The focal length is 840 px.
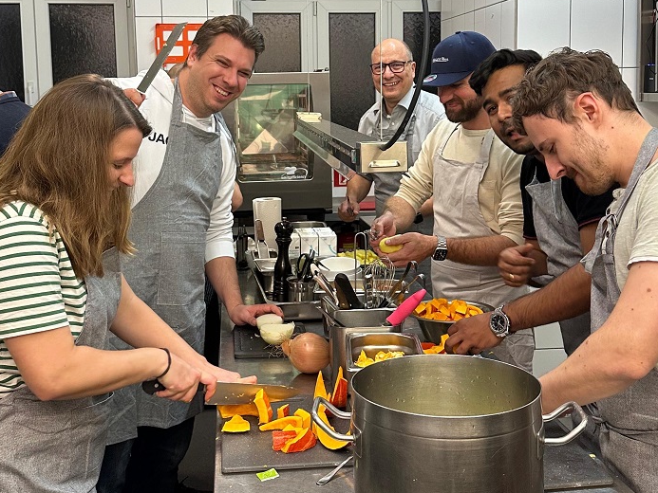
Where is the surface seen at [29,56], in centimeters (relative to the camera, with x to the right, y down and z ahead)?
(-208, -133, 582)

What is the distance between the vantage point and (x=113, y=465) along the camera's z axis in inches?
95.6

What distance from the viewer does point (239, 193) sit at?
3860 millimetres

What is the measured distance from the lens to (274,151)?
16.6 feet

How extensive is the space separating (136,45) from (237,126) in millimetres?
869

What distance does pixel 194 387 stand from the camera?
1761mm

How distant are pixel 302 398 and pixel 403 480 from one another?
855 millimetres

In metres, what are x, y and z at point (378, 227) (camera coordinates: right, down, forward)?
(0.18, -0.07, 3.10)

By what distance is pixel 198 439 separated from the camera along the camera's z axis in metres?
3.82

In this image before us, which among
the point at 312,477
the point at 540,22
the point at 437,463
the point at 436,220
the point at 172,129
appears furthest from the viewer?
the point at 540,22

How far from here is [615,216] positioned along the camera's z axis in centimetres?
159

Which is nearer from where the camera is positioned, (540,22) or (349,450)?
(349,450)

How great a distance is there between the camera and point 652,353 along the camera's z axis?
54.7 inches

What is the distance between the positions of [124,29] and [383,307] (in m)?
4.46

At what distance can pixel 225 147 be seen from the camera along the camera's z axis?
2.83 metres

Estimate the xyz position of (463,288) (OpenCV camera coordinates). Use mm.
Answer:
(488, 153, 3042)

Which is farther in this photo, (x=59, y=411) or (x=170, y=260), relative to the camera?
(x=170, y=260)

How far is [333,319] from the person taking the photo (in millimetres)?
2002

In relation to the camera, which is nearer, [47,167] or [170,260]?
[47,167]

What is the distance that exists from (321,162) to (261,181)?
0.37 meters

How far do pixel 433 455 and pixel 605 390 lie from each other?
50 cm

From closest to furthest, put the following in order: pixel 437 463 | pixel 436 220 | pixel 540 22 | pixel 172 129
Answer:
pixel 437 463 < pixel 172 129 < pixel 436 220 < pixel 540 22

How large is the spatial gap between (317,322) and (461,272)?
1.95 feet
